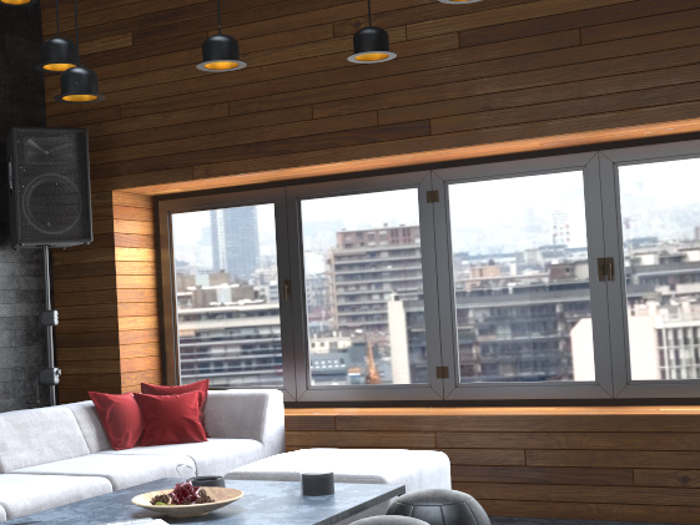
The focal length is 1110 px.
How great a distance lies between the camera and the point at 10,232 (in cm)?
665

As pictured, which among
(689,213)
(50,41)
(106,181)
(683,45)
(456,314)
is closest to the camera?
(50,41)

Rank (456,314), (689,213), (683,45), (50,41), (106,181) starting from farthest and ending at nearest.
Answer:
(106,181) → (456,314) → (689,213) → (683,45) → (50,41)

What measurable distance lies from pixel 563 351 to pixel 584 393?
0.85 ft

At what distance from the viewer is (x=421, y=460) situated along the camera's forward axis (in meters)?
4.92

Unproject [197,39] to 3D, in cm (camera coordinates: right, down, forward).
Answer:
(-92, -135, 667)

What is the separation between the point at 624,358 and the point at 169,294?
294cm

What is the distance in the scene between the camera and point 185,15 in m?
6.71

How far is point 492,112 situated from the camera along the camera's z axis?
19.4 ft

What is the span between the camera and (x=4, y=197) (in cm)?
672

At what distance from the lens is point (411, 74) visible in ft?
20.0

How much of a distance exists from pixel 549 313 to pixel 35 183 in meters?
3.04

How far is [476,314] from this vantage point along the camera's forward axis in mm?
6422

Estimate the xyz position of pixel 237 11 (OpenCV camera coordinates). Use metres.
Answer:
(-0.67, -1.49, 6.56)

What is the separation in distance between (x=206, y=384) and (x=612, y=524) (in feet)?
7.71

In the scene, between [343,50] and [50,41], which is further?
[343,50]

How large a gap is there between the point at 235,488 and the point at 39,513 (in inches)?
31.2

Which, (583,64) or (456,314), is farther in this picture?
(456,314)

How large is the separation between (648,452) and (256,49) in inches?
123

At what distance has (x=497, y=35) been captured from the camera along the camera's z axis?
19.4ft

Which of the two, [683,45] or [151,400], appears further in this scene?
[151,400]

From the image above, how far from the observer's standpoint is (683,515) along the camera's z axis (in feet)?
18.0

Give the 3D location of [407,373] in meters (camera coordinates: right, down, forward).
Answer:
(0.34, 0.66, 6.58)
